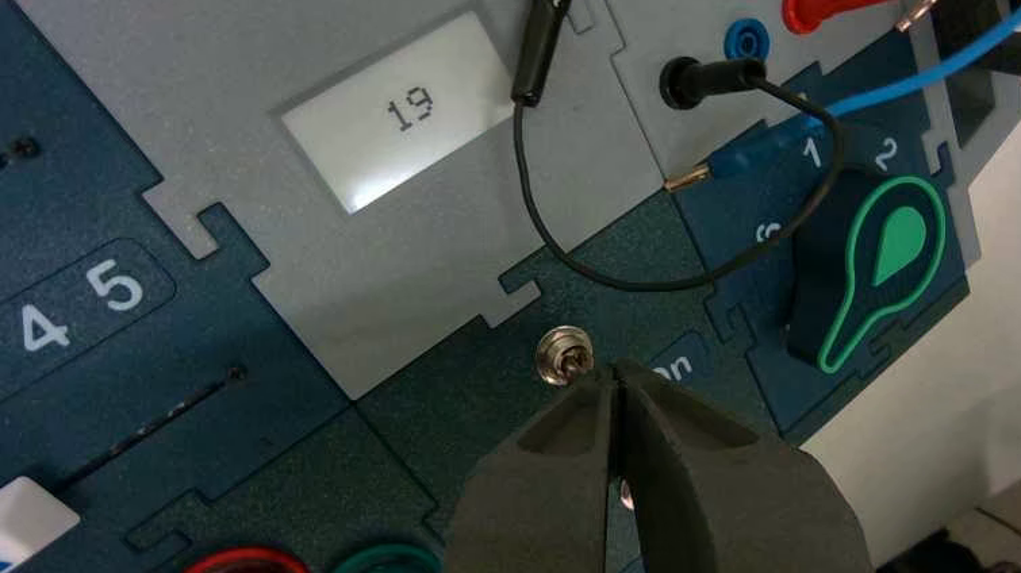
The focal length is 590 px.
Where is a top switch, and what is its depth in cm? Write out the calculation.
Pixel: (564, 354)
Edge pixels: (536, 356), (592, 356)
Size in the image = 592 - 536 = 56 px
Actual size ~ 1.6 cm
Depth = focal length * actual size / size in the image = 590 * 1.6 / 56 = 16.9 cm
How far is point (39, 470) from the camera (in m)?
0.121
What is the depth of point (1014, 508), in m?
0.446
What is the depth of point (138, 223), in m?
0.119
